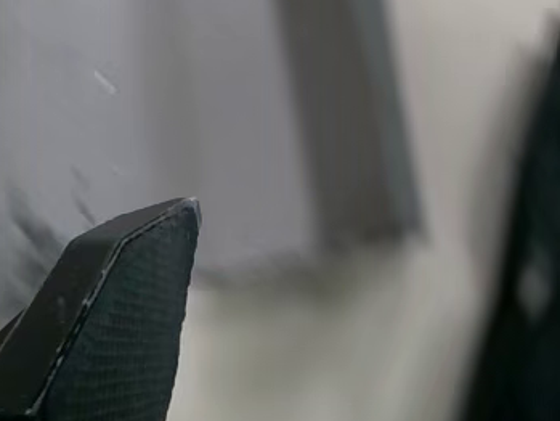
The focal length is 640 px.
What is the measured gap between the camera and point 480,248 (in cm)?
17.9

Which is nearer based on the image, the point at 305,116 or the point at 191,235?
the point at 191,235

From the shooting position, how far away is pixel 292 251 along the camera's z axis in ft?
0.606

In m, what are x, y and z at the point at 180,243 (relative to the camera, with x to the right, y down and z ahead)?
(-0.015, 0.005, 0.099)

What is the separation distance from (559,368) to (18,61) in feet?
0.583

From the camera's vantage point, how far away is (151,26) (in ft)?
0.629

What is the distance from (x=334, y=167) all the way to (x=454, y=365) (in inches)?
2.60

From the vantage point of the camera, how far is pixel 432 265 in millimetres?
181

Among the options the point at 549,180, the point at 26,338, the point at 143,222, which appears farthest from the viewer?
the point at 549,180

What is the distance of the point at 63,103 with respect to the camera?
193 mm

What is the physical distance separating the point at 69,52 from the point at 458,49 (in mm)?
116

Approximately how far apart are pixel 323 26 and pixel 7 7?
0.314 feet

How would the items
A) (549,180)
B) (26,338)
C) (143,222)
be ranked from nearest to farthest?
(26,338), (143,222), (549,180)

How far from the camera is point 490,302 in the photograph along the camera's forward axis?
178mm

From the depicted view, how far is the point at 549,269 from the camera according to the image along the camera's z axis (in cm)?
16.5

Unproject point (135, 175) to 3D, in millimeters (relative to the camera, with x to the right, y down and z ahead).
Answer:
(-42, -10, 190)

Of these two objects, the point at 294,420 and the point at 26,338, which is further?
the point at 294,420

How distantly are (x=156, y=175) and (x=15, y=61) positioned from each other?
0.182ft

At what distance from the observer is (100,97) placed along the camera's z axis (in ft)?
0.631

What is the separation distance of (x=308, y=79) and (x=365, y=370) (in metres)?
0.085

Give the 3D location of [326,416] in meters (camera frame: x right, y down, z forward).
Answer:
(0.013, 0.058, 0.182)

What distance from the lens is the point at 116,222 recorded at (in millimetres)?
90
